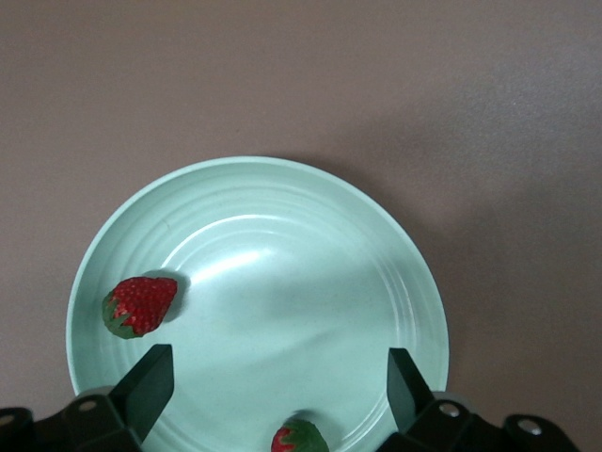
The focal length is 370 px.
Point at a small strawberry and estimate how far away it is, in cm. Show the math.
Position in the image: (297, 435)
Opposite edges: (275, 435), (321, 435)
Size in pixels = 321 - 275 = 46 px
True size ≈ 2.5 cm
Depth = focal length · true size / size in pixels = 370 · 2.5 / 46 = 20.1 cm
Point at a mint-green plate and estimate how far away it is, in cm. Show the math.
Position in the image: (302, 278)
Opposite edges: (69, 304), (441, 304)
Size in pixels = 441 - 69 = 372 px
True size ≈ 19.1 cm
Depth = focal length · true size / size in pixels = 370 · 19.1 / 372 = 19.0 cm
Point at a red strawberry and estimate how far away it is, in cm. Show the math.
Position in the image: (134, 308)
Opposite edges: (140, 277), (140, 336)
Size in pixels = 336 - 277 = 59 px
True size ≈ 3.1 cm
Depth = focal length · true size / size in pixels = 370 · 3.1 / 59 = 19.4 cm
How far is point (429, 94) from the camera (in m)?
0.193
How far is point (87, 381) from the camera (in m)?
0.199
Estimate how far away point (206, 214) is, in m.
0.201
